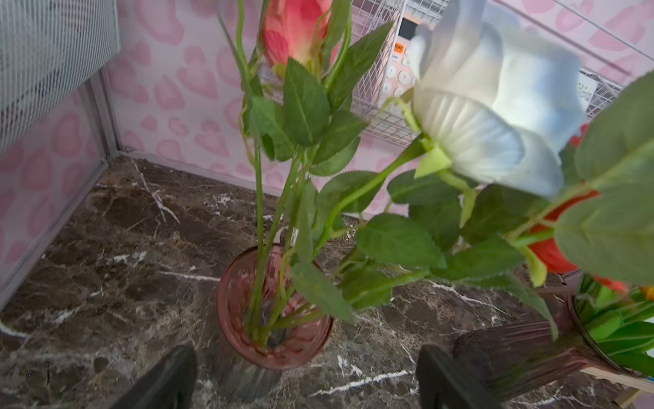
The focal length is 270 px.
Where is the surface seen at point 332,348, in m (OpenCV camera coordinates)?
(0.007, 0.214, 0.422)

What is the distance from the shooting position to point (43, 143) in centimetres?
36.3

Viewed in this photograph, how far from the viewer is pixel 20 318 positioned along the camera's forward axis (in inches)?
11.66

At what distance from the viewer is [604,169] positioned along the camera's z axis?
0.110 meters

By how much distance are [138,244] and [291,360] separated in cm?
34.6

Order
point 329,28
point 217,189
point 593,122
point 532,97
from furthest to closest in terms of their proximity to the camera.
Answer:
point 217,189 → point 329,28 → point 593,122 → point 532,97

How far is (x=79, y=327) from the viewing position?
313mm

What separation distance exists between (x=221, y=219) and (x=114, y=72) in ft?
0.920

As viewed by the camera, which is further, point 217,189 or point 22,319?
point 217,189

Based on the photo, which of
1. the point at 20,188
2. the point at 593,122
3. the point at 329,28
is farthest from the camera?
the point at 20,188

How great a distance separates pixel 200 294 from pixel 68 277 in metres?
0.176

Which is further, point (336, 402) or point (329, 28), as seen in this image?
point (336, 402)

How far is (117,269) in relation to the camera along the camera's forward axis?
1.213 ft

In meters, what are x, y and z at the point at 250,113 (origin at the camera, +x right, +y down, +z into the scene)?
(-0.055, -0.059, 0.183)

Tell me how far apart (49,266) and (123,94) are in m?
0.275

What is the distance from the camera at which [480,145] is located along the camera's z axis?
4.28 inches

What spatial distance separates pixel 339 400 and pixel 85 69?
504 mm

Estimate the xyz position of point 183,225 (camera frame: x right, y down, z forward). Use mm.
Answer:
(-253, 34, 449)

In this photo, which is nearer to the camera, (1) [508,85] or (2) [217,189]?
(1) [508,85]

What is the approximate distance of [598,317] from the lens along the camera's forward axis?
1.091 feet

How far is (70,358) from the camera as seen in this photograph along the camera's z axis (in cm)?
29.4

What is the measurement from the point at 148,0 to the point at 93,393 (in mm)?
472

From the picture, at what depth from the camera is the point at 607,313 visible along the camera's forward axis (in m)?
0.327
